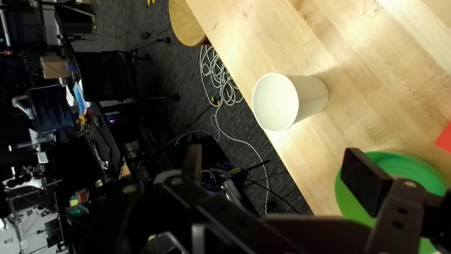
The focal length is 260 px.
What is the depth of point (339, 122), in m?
0.370
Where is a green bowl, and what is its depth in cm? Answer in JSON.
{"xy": [404, 166], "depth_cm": 31.4}
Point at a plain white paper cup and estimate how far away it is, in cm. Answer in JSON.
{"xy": [290, 97], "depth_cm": 34.1}
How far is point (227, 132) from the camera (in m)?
2.253
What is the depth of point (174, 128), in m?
2.992
